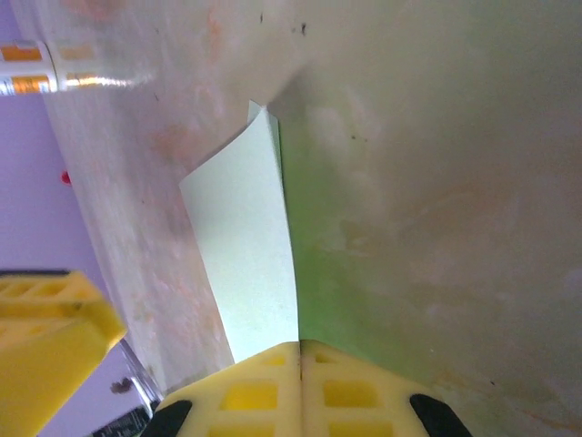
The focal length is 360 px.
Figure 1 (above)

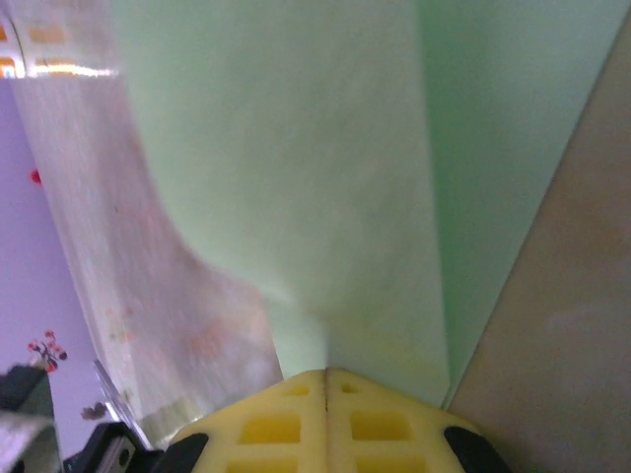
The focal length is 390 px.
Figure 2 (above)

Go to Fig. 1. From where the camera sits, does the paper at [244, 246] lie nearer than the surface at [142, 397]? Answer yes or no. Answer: Yes.
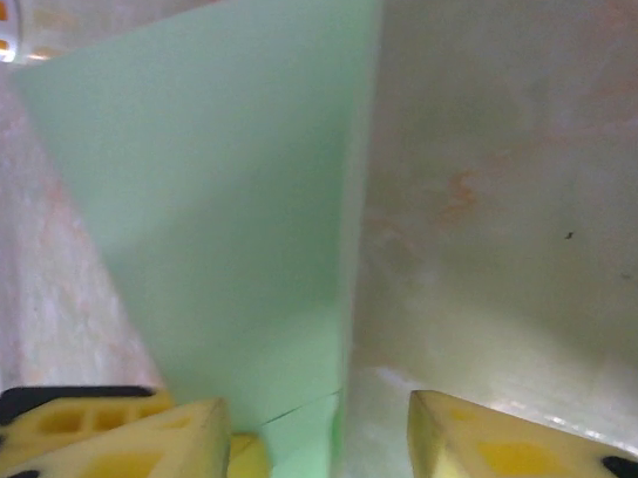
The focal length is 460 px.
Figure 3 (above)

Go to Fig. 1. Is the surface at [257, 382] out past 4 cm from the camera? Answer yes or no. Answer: Yes.
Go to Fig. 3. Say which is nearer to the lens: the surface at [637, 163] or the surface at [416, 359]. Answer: The surface at [637, 163].
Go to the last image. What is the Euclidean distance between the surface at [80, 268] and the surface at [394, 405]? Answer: 24.3 cm.
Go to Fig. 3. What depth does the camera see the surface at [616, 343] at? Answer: 9.8 cm.
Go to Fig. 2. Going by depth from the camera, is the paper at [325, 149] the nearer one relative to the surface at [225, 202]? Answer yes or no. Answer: Yes.
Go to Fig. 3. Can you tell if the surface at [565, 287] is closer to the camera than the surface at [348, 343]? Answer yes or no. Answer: Yes.
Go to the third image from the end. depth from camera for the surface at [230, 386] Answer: 7.0 cm.
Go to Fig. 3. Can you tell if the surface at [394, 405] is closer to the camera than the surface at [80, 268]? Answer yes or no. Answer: Yes.
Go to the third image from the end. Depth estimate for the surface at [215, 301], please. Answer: 18.3 cm.
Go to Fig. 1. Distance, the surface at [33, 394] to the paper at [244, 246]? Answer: 7.7 cm.
